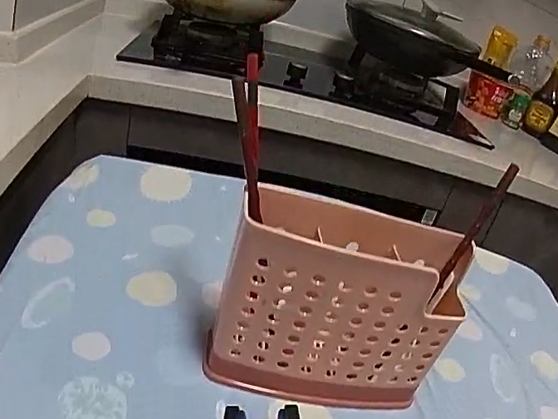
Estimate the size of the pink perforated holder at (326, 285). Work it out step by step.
Physical span ≈ 15.8 cm
Edge pixels: (316, 402), (368, 210)
Span in the image = √((368 - 316)² + (402 - 210)²) = 199 px
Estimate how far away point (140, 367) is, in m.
0.386
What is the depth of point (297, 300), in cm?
34.9
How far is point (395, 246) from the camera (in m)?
0.393
